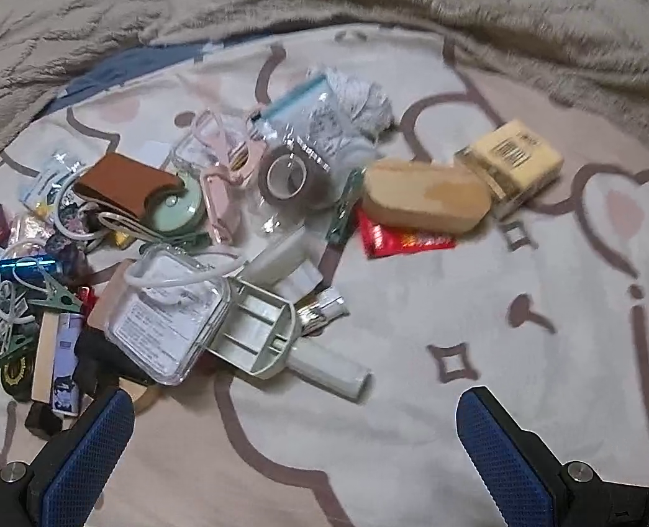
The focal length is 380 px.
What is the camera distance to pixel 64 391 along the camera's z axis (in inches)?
8.68

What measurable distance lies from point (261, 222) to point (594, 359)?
9.64 inches

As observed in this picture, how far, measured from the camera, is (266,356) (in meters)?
0.220

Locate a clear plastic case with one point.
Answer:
(169, 321)

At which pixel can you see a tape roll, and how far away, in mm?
(290, 176), 258 mm

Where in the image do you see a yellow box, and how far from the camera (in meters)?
[510,159], 0.257 meters

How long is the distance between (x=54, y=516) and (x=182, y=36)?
47.1 centimetres

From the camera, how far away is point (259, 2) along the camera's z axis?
1.126ft

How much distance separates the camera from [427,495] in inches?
7.23

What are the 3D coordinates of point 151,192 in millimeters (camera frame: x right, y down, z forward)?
(-132, -56, 271)

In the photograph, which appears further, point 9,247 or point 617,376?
point 9,247

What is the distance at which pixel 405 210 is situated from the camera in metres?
0.244

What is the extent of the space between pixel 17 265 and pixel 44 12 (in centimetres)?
44.5

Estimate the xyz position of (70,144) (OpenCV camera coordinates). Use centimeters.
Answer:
(-28.5, -13.9, 35.1)

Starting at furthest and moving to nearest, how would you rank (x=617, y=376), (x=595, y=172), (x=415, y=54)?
1. (x=415, y=54)
2. (x=595, y=172)
3. (x=617, y=376)

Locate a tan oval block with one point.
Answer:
(425,198)

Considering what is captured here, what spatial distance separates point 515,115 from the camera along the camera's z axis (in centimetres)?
30.0

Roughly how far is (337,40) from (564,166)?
0.237 m

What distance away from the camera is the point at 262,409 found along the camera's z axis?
0.218 metres

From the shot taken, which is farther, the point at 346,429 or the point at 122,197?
the point at 122,197

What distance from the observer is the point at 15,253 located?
0.273 m
